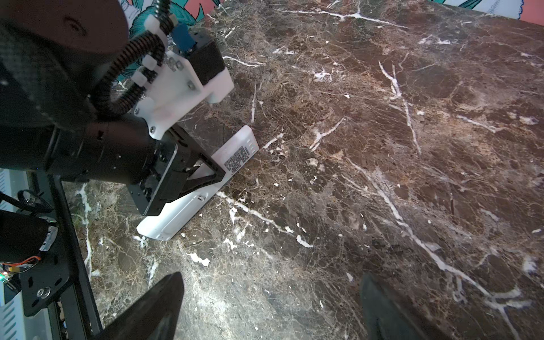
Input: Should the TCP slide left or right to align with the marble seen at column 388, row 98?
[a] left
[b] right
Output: b
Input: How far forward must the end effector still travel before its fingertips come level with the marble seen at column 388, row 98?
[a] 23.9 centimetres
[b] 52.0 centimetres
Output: a
